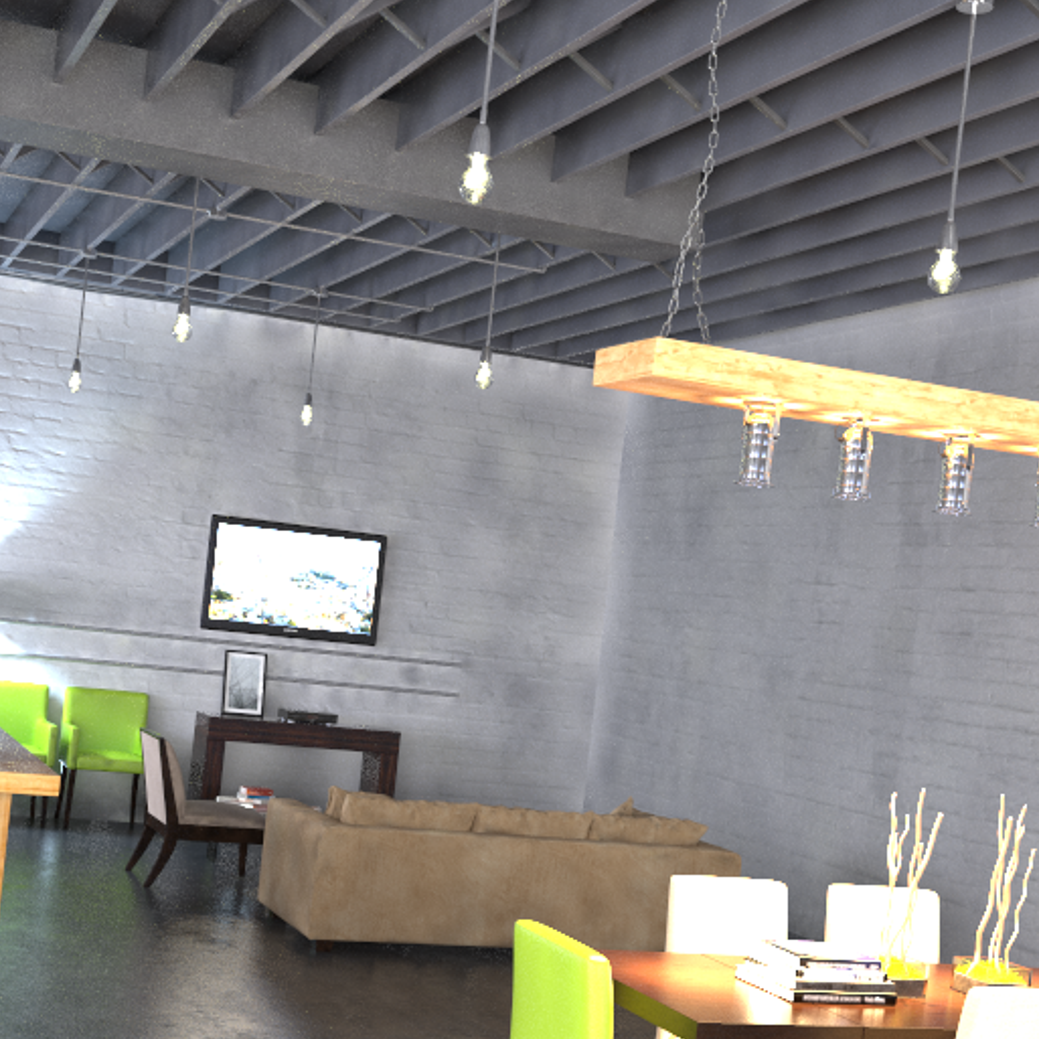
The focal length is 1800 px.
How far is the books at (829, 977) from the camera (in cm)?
494.3
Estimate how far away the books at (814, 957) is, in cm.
495.3
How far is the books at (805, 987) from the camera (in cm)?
495.5
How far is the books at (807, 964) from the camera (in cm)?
495.4
